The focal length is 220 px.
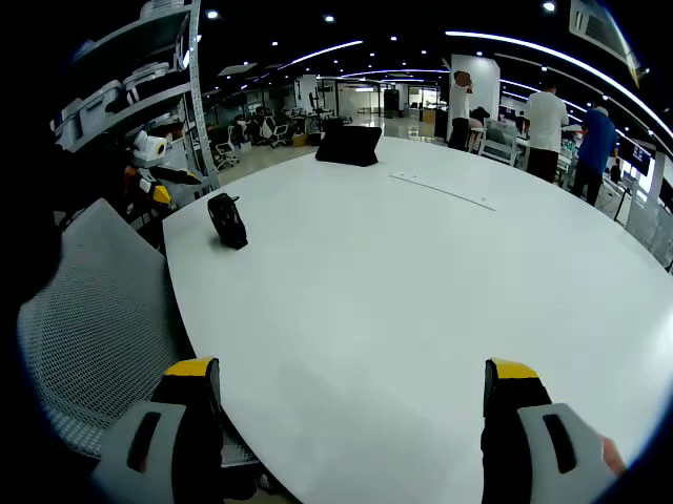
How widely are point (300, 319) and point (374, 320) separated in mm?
85

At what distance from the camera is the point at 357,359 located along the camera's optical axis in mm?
205

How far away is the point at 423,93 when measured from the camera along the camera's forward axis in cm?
447.3

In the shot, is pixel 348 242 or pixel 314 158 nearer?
pixel 348 242

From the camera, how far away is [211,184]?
1.003 metres

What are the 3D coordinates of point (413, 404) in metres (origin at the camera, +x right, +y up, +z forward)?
(0.062, -0.133, 0.163)

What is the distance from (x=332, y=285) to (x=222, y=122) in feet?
20.468

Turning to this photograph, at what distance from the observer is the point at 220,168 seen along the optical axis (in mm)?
3441

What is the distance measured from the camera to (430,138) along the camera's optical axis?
4.207 m

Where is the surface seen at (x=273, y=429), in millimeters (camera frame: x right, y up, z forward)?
(-63, -154, 148)

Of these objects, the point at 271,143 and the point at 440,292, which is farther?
the point at 271,143

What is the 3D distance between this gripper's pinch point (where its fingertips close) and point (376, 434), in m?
0.094

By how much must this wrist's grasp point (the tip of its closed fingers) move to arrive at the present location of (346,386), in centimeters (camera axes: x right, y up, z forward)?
(-0.2, -5.9, 5.8)

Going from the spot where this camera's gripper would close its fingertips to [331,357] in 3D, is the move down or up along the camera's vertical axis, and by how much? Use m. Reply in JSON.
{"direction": "down", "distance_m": 0.039}

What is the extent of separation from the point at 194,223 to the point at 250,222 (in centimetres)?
18.6

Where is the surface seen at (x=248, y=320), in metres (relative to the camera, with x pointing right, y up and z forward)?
(-0.117, -0.077, 0.246)

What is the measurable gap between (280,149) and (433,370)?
4708 millimetres

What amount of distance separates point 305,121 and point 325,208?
476.7cm

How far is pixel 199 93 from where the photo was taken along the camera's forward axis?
0.713 metres

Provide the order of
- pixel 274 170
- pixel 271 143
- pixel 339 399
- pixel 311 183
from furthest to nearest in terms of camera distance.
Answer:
pixel 271 143 → pixel 274 170 → pixel 311 183 → pixel 339 399

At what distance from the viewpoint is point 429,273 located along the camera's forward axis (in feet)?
0.957

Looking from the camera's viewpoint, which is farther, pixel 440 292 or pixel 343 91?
pixel 343 91

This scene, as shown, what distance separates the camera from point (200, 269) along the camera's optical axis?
326 mm

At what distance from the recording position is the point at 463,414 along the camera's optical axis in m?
0.145

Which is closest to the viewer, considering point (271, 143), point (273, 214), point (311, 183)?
point (273, 214)

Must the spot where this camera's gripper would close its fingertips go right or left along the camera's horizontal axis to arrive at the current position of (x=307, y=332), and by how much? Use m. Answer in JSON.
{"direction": "left", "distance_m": 0.045}

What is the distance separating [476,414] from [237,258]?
0.390m
